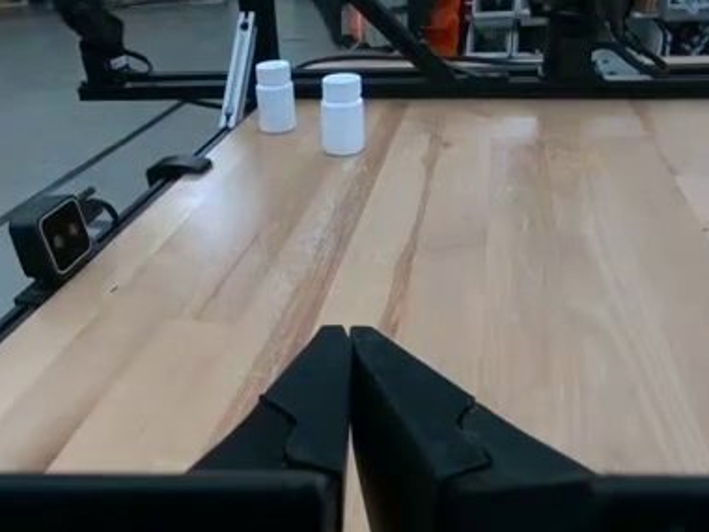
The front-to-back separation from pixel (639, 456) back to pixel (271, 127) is 374 mm.
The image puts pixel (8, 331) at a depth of 360 mm.
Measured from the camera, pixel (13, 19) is 4883 mm away.
